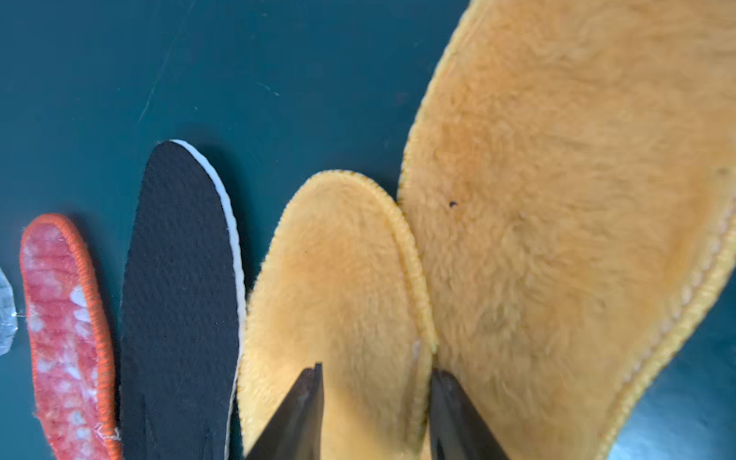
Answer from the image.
The z-distance from the camera to the point at (80, 161) is 17.2 centimetres.
The z-distance from the camera to the orange insole located at (338, 271) is 10.6 centimetres.
The z-distance from the camera to the point at (588, 190) is 7.4 centimetres.
